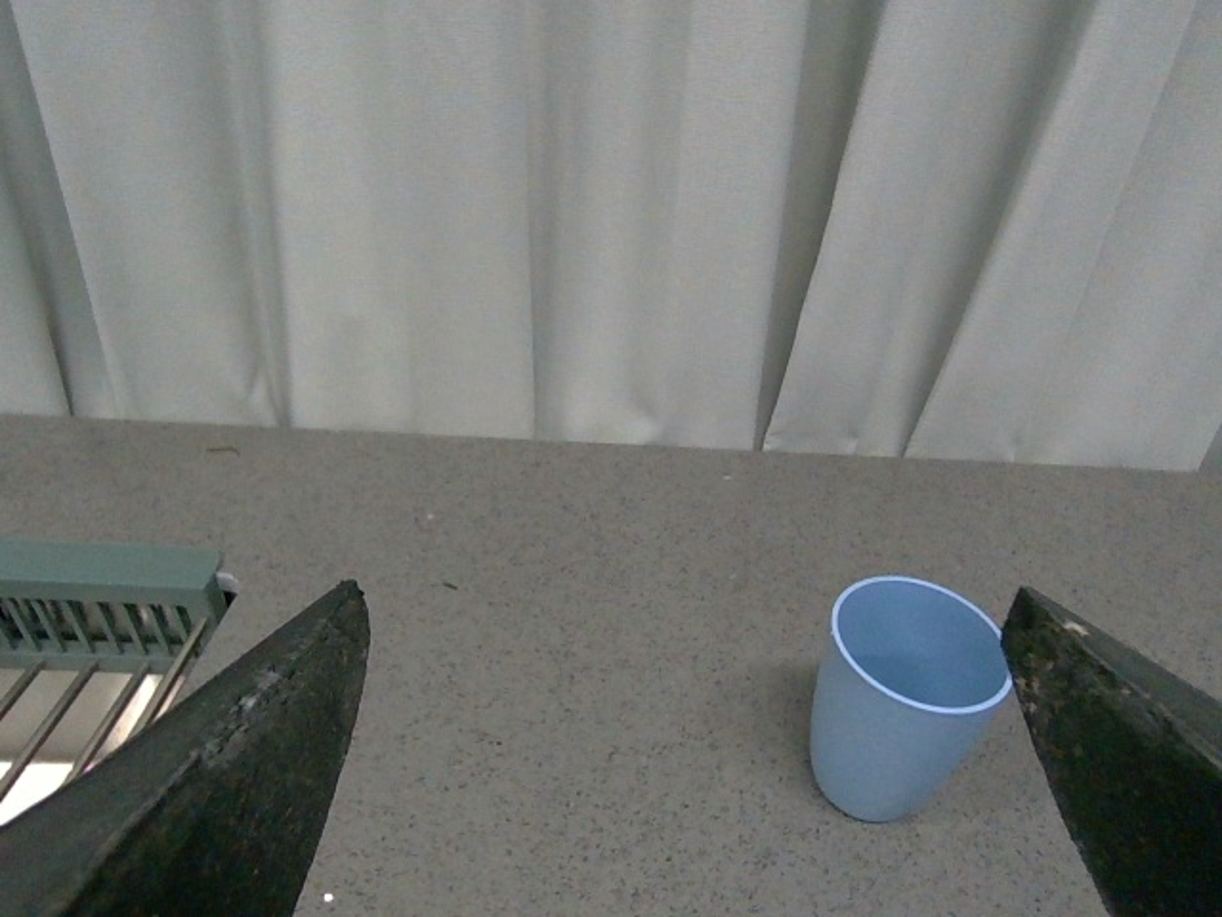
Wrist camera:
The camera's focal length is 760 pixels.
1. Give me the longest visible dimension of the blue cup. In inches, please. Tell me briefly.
Maybe 4.7 in.
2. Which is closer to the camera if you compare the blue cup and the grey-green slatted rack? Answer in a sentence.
That's the blue cup.
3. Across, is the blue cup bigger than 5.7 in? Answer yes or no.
No.
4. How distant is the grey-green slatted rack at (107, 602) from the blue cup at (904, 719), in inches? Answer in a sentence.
My estimate is 18.2 in.
